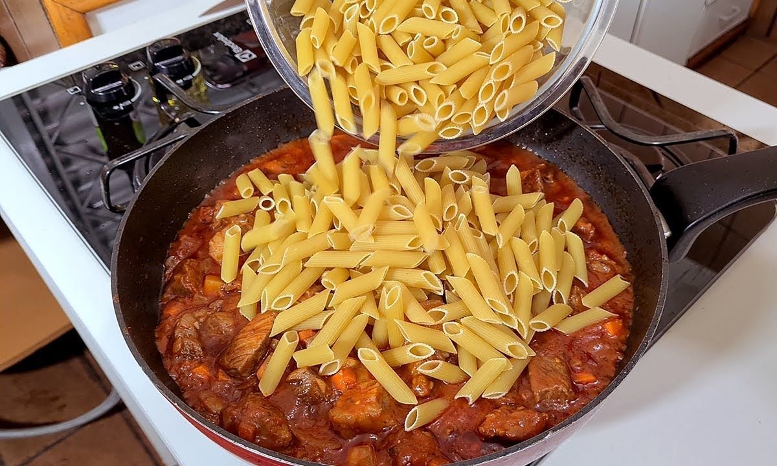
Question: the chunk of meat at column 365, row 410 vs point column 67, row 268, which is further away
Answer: point column 67, row 268

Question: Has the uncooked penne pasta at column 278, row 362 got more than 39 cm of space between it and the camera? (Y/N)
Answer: Y

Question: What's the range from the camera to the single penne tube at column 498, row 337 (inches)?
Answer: approximately 21.5 in

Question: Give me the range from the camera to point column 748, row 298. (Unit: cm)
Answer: approximately 58.7 cm

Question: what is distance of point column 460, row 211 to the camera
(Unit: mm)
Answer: approximately 614 mm

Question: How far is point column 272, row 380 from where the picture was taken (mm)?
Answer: approximately 545 mm

